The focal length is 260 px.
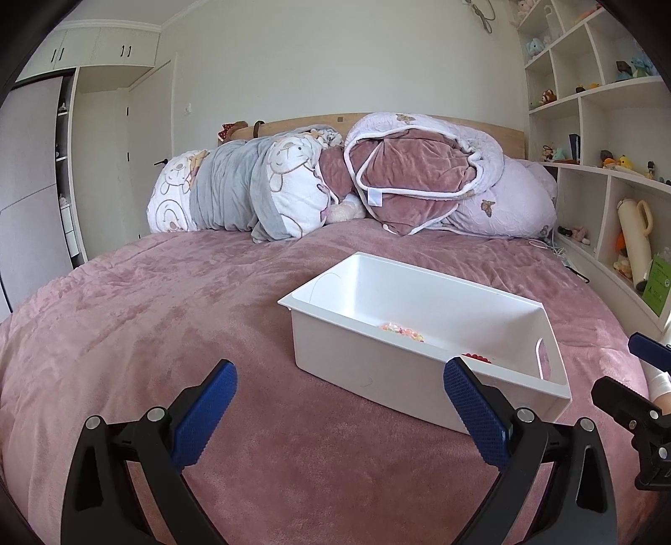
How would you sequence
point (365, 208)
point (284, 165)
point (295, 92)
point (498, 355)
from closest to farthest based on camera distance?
point (498, 355) < point (284, 165) < point (365, 208) < point (295, 92)

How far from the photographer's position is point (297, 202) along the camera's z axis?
27.75 inches

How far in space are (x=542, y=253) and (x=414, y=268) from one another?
65.5cm

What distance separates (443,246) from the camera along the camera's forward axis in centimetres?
74.0

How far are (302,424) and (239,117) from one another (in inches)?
72.28

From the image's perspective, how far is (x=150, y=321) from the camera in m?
0.353

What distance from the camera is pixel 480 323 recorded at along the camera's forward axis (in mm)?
317

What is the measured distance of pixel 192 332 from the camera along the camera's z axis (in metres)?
0.307

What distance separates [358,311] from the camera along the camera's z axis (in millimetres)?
412

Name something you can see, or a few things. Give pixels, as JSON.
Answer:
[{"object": "pastel bracelet", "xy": [402, 330]}]

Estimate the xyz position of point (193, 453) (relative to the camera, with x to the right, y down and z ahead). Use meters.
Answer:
(-0.048, 0.055, 0.063)

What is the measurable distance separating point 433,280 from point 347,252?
0.289m

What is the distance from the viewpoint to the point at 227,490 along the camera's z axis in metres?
0.148

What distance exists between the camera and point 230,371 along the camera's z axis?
3.99 inches

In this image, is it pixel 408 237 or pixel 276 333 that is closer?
pixel 276 333

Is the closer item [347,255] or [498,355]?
[498,355]

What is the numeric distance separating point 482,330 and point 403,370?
178mm

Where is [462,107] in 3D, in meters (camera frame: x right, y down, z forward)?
(0.667, -0.974, 1.002)
